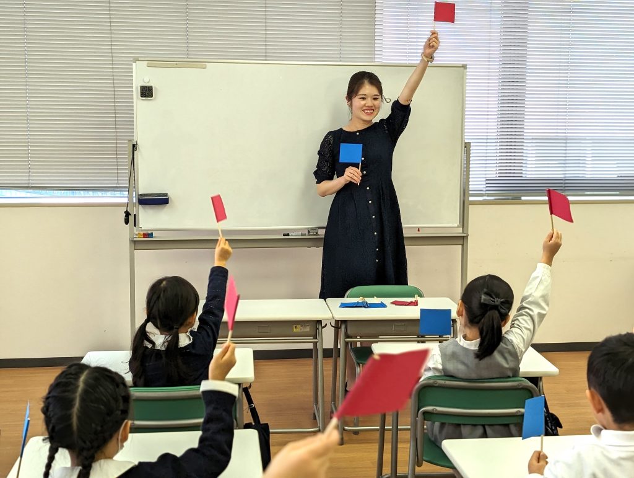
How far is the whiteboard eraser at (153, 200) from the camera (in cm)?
396.9
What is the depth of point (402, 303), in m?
3.361
